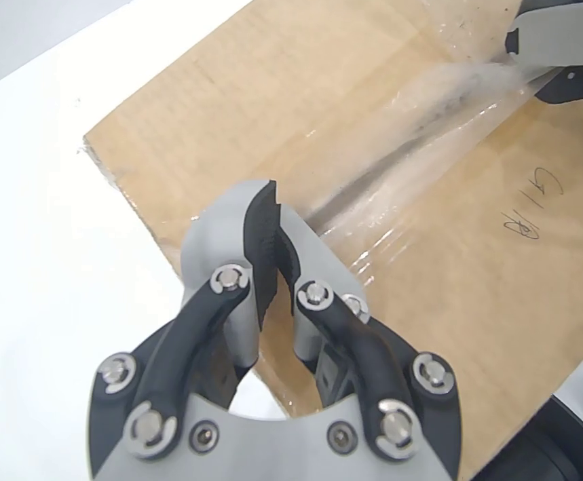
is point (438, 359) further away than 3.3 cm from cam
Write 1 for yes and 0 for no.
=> 1
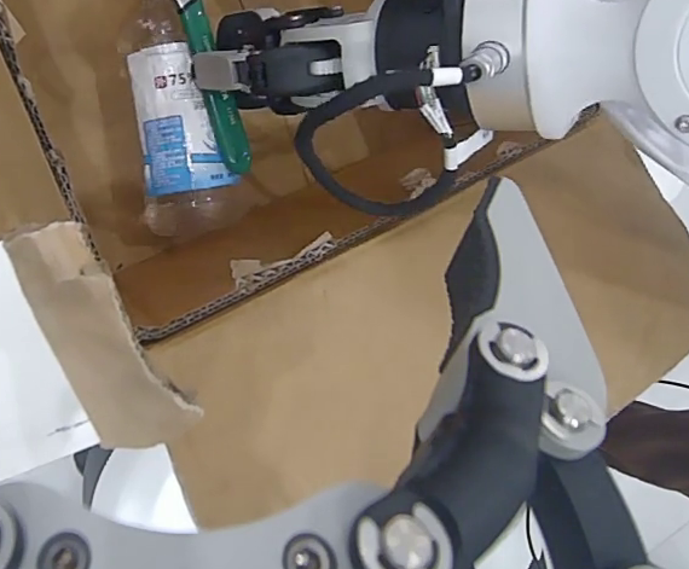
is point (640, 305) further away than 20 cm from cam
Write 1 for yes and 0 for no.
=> 1
